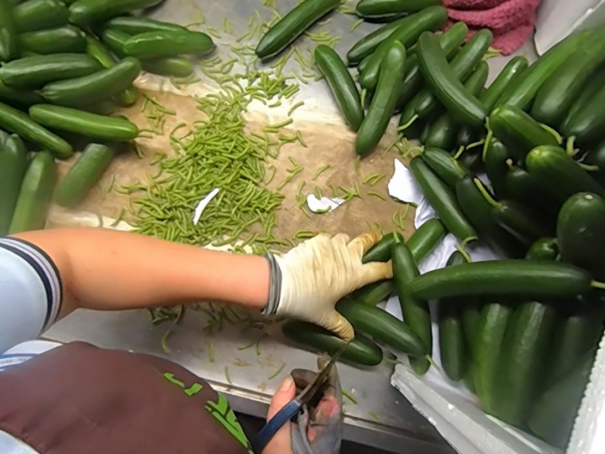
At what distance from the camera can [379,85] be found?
0.44 meters

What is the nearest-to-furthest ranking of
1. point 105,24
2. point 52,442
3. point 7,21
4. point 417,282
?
point 52,442 → point 417,282 → point 7,21 → point 105,24

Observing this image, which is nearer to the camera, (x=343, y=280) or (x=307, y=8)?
(x=343, y=280)

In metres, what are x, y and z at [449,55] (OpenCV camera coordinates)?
(0.191, -0.221, 0.444)

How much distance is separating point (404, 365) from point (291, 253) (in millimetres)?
183

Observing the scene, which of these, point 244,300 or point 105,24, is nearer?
point 244,300

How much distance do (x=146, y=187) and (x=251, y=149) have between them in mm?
154

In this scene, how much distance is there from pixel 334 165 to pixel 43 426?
0.40 meters

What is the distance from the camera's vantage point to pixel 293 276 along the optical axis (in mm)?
355

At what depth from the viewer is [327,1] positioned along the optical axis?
0.50 metres

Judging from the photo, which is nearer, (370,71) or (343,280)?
(343,280)

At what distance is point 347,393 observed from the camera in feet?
1.37

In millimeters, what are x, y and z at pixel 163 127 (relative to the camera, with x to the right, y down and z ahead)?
(-200, -142, 492)

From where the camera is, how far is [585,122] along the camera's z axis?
29.4cm

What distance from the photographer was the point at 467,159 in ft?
1.41

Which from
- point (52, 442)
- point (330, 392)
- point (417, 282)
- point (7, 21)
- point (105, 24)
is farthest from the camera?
point (105, 24)

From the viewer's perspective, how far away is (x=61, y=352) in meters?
0.22

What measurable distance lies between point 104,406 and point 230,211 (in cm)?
28.3

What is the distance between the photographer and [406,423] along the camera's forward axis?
1.365 ft

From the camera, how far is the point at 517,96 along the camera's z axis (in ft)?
1.13

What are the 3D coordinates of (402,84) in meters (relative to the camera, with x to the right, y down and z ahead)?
(0.131, -0.187, 0.450)

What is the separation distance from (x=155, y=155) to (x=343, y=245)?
0.30 meters

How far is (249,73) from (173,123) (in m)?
0.13
